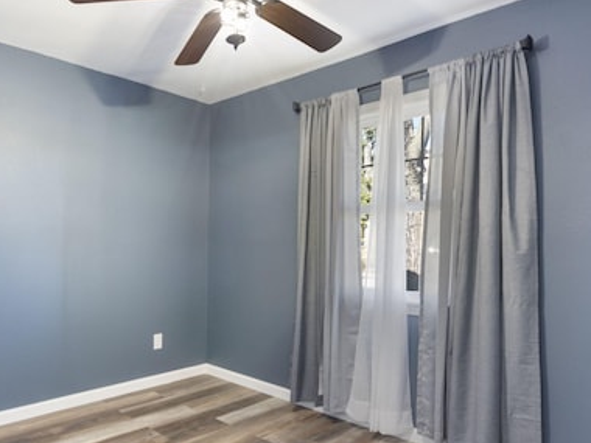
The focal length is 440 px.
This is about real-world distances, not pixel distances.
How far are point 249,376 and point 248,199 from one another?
1.45m

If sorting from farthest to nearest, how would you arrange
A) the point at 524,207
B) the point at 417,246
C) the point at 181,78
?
the point at 181,78, the point at 417,246, the point at 524,207

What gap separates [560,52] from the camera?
2.40m

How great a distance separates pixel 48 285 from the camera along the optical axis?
9.00 feet

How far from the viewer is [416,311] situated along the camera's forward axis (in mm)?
2731

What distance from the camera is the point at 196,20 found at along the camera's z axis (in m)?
2.51

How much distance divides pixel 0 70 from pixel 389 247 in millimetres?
2671

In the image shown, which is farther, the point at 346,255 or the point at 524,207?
the point at 346,255

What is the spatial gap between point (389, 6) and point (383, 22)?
0.16 metres

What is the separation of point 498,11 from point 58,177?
2.80 metres

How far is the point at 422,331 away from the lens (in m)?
2.58

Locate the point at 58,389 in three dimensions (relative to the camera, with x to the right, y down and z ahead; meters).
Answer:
(-1.65, 1.17, 2.74)

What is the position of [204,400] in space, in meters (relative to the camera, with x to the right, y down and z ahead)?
(-0.68, 1.33, 3.09)

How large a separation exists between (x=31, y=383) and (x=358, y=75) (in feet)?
9.80

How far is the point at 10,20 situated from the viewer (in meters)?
2.39

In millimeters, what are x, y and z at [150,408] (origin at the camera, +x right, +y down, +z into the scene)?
(-1028, 1319, 2871)

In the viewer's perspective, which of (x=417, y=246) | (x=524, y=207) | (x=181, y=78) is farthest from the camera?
(x=181, y=78)

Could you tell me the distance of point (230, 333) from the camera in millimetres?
3634

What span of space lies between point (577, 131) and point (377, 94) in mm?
1106

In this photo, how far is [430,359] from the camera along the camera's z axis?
8.37 ft

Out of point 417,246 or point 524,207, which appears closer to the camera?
point 524,207

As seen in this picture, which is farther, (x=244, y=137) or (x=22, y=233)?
(x=244, y=137)

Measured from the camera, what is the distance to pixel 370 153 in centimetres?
308
